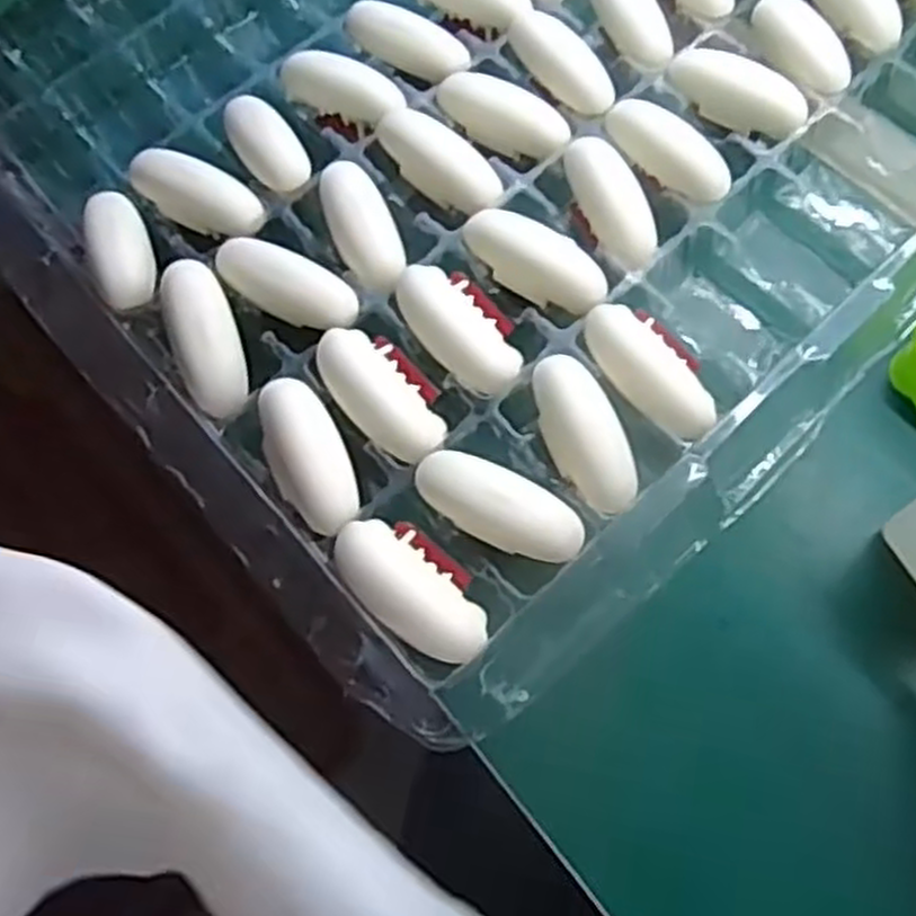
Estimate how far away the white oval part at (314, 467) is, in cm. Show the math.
Opposite edges: (270, 380), (339, 532)
Physical size ~ 6.6 cm
Size in pixels = sqrt((339 - 270)**2 + (532 - 380)**2) = 167 px
Focal length ~ 890 px
Distance from the camera = focal length * physical size / size in pixels = 890 * 6.6 / 167 = 35.2 cm
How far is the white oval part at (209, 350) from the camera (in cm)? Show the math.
Opposite edges: (181, 260), (229, 421)
Physical size ~ 7.0 cm
Size in pixels = sqrt((229 - 181)**2 + (421 - 260)**2) = 168 px
Distance from the camera = focal length * physical size / size in pixels = 890 * 7.0 / 168 = 37.1 cm
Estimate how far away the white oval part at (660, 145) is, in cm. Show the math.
Opposite edges: (612, 107), (727, 194)
Physical size ~ 6.5 cm
Size in pixels = sqrt((727 - 612)**2 + (194 - 107)**2) = 144 px
Distance from the camera = focal length * physical size / size in pixels = 890 * 6.5 / 144 = 40.2 cm
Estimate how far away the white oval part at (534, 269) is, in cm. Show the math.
Opposite edges: (464, 224), (605, 298)
Physical size ~ 6.9 cm
Size in pixels = sqrt((605 - 464)**2 + (298 - 224)**2) = 159 px
Distance from the camera = focal length * physical size / size in pixels = 890 * 6.9 / 159 = 38.6 cm
